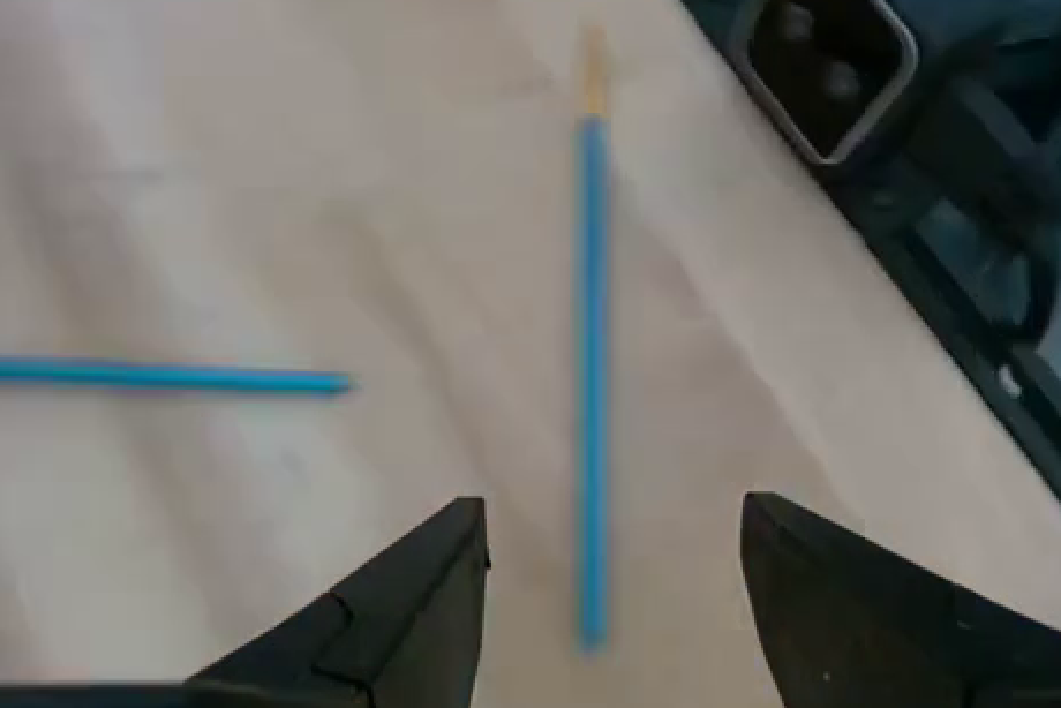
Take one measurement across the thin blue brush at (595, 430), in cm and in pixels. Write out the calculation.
Actual size ≈ 17.1 cm
Endpoints: (595, 28), (595, 651)
Size in pixels = 651 - 28 = 623 px
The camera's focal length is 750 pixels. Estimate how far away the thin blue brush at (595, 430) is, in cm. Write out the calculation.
Depth = focal length * actual size / size in pixels = 750 * 17.1 / 623 = 20.6 cm
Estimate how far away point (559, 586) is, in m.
0.17
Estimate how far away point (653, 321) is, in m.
0.19
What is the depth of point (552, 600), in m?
0.17
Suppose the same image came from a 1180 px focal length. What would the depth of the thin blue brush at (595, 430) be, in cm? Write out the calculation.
Depth = focal length * actual size / size in pixels = 1180 * 17.1 / 623 = 32.4 cm
